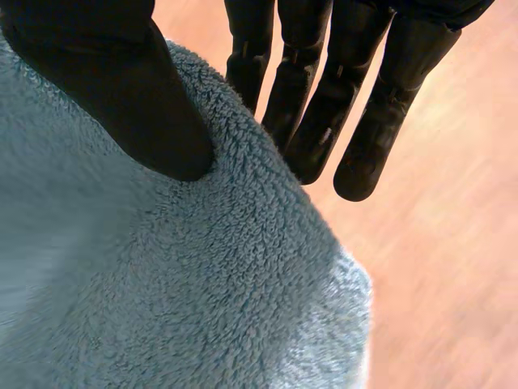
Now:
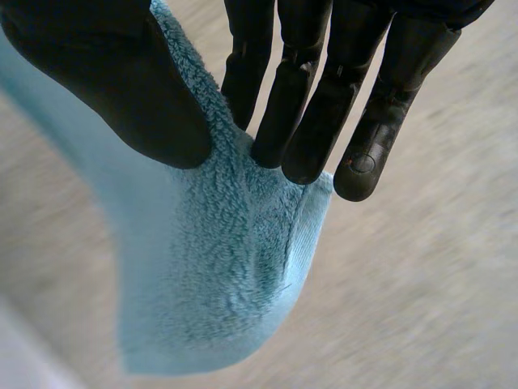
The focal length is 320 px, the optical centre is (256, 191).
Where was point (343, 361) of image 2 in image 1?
out of view
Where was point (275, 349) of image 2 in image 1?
out of view
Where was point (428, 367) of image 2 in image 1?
out of view
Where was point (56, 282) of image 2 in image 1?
out of view
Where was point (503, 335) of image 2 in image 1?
out of view
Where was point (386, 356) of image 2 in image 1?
out of view
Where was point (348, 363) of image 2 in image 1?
out of view
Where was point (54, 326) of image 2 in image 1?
out of view
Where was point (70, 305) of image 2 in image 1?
out of view
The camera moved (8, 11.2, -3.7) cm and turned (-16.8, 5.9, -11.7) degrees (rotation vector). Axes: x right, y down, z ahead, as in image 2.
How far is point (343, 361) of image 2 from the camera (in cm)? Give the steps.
In image 1: out of view, so can't triangulate
Depth ≈ 59.4 cm
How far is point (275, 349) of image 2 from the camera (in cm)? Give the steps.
In image 1: out of view, so can't triangulate
Depth ≈ 58.4 cm
